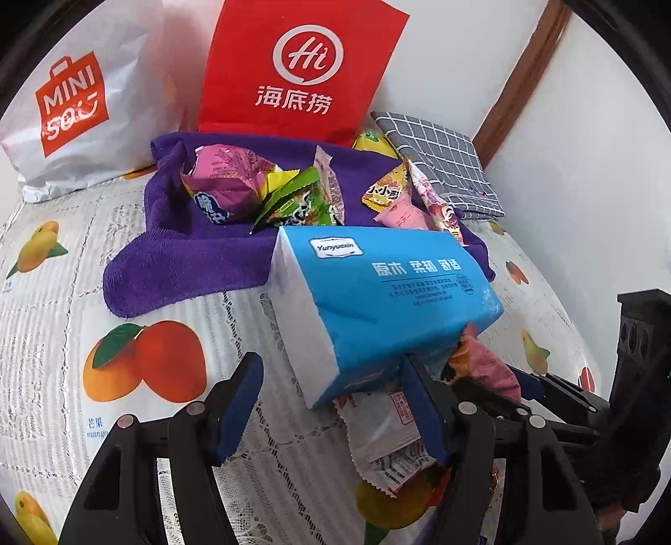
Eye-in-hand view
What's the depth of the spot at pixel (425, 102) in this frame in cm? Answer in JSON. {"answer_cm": 41.6}
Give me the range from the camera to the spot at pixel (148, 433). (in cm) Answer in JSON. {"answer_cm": 6.1}
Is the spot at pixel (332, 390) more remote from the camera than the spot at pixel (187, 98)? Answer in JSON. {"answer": false}
